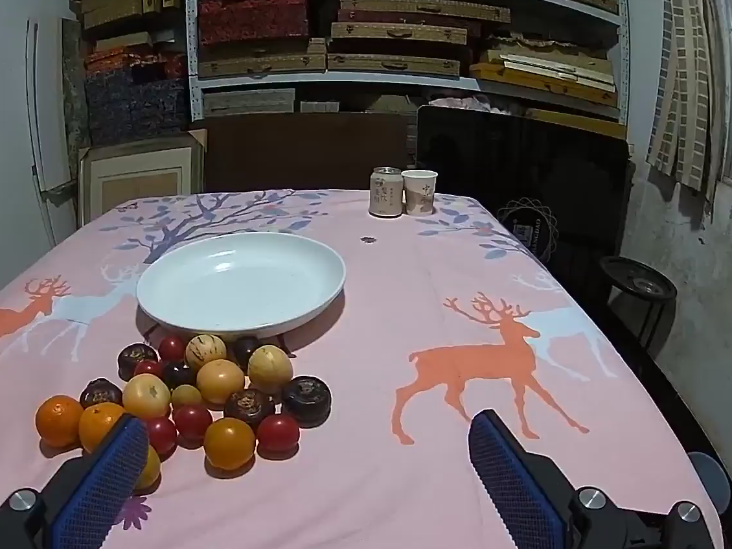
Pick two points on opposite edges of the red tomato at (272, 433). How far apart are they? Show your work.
Physical size ≈ 3.2 cm
Endpoints: (256, 433), (299, 433)
Size in the image = 299 - 256 = 43 px
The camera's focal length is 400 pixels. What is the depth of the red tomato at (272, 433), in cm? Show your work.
Depth = focal length × physical size / size in the image = 400 × 3.2 / 43 = 29.8 cm
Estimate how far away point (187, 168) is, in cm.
155.1
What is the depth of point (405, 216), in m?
0.77
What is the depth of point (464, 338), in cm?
40.8
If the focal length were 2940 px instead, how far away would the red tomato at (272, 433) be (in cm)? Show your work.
Depth = focal length × physical size / size in the image = 2940 × 3.2 / 43 = 218.8 cm
